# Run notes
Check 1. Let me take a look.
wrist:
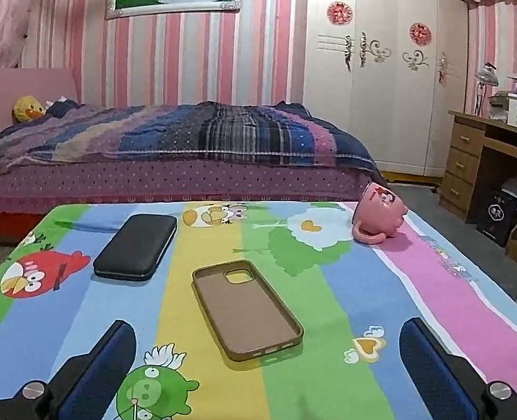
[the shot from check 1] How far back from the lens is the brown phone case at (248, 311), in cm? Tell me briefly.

Depth: 32.0 centimeters.

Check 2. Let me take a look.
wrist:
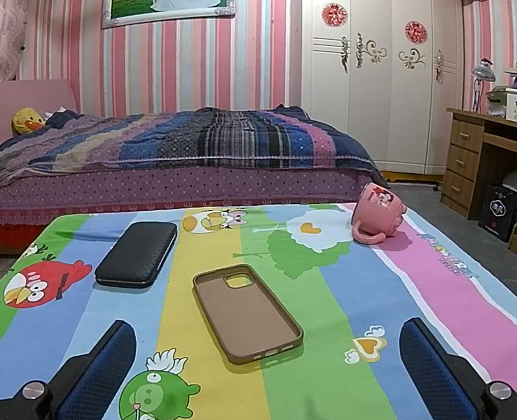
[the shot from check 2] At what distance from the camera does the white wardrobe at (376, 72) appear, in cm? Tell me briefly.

241.3 centimeters from the camera.

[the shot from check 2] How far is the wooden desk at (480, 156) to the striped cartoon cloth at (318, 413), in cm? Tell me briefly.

About 216.2 centimeters.

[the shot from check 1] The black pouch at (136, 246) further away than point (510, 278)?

No.

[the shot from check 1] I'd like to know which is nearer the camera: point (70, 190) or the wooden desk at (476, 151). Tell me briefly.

Closer: point (70, 190)

